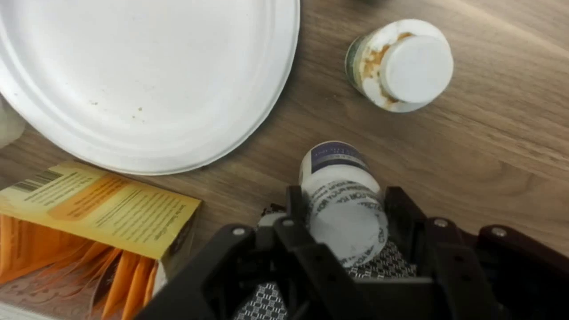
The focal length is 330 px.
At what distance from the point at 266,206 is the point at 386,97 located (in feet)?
0.474

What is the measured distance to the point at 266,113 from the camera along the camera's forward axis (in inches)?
8.66

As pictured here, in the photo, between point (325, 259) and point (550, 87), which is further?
point (550, 87)

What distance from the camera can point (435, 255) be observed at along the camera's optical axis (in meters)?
0.097

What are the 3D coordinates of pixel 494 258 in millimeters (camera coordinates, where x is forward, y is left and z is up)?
(113, -73, -34)

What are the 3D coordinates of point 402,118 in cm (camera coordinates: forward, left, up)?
(23.2, -8.3, 3.1)

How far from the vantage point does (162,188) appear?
0.261 meters

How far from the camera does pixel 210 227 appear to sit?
0.272 meters

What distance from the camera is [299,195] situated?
5.99 inches

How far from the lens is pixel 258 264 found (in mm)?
116

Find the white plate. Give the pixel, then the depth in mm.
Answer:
(146, 58), 231 mm

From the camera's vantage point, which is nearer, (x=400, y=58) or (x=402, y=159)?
(x=400, y=58)

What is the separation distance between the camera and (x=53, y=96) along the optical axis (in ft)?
0.775

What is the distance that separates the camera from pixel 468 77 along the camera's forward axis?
0.722 ft

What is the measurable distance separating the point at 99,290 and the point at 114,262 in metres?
0.022

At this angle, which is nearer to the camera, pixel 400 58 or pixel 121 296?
pixel 400 58

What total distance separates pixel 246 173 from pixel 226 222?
0.158 ft

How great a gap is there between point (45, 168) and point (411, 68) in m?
0.284

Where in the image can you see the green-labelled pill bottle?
[400, 67]

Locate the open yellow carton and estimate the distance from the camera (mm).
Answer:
(110, 209), 217 mm
